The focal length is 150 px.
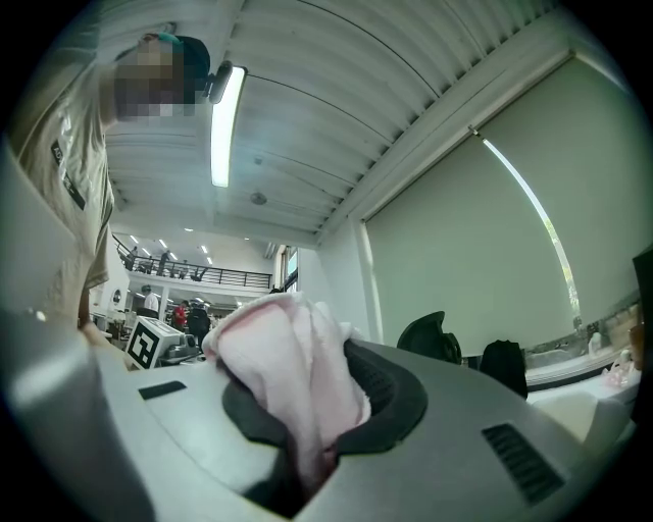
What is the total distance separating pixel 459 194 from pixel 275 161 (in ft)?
6.561

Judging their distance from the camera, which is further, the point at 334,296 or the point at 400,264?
the point at 334,296

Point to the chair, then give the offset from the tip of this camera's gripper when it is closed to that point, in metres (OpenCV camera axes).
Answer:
[429,337], offset (0.337, 0.197, 0.317)

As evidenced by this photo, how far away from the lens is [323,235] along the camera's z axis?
2.890m

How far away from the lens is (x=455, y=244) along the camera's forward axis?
3.704 feet

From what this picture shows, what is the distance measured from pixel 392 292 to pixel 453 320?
0.737 m

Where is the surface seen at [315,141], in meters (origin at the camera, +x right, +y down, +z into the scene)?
(-0.137, -1.325, 1.437)

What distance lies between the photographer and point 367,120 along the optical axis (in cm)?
123.3

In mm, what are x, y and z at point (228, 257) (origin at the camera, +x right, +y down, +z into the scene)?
(-5121, -225, 7084)

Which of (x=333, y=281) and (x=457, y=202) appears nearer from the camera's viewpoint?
(x=457, y=202)

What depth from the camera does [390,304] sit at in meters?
1.693

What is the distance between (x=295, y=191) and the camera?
2100mm

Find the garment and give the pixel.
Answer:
(297, 393)

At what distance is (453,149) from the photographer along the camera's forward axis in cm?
109.5

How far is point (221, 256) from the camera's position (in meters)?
6.957

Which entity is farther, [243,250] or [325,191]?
[243,250]

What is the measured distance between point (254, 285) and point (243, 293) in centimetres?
69.2

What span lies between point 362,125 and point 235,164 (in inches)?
60.84

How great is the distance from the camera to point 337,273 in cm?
241.5
